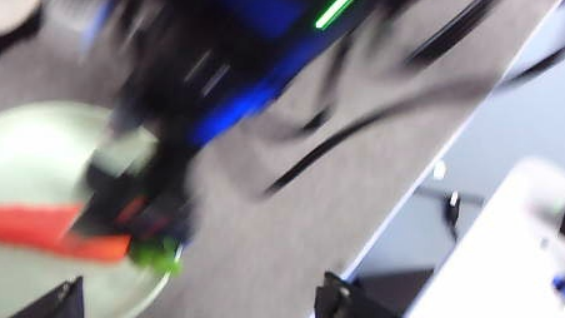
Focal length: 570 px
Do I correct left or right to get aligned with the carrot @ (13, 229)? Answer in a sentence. With the gripper as reference, the carrot @ (13, 229) sits to the left.
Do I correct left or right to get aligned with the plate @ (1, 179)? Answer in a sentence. With the gripper as reference, the plate @ (1, 179) sits to the left.
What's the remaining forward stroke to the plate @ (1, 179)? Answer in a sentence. Looking down the gripper's axis, the fingertips are behind the plate @ (1, 179) by 300 mm.
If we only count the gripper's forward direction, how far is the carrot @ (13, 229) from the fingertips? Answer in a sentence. Looking down the gripper's axis, the fingertips are behind the carrot @ (13, 229) by 252 mm.
